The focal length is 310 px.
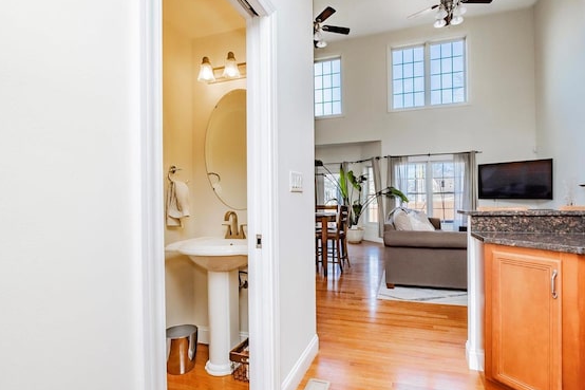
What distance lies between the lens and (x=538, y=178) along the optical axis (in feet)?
19.5

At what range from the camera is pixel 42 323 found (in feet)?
1.93

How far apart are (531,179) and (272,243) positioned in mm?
6525

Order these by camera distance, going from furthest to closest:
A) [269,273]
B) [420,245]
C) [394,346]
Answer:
[420,245] → [394,346] → [269,273]

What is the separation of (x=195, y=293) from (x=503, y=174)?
6558mm

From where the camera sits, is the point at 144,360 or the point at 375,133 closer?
the point at 144,360

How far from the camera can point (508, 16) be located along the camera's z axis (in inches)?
262

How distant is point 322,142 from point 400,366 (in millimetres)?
6664

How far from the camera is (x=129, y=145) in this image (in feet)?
2.50

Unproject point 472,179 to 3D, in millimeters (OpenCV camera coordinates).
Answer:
(3983, -345, 6898)

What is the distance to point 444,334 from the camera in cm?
252

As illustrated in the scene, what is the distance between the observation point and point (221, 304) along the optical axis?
2100 millimetres

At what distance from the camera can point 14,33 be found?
557 mm

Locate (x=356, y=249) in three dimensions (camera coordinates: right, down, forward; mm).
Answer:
(1452, 1248, 7078)

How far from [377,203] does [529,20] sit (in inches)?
195

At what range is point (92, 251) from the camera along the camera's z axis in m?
0.68

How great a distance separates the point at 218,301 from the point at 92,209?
5.17 feet

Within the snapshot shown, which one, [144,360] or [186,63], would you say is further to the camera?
[186,63]

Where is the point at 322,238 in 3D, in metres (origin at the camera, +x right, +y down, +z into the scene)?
(0.44, 0.63, 4.57)

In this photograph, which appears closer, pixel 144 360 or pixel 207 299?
pixel 144 360

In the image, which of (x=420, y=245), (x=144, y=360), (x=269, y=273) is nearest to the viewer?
(x=144, y=360)

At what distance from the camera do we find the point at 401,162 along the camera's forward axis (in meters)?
7.51

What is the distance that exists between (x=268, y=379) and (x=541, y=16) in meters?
8.08
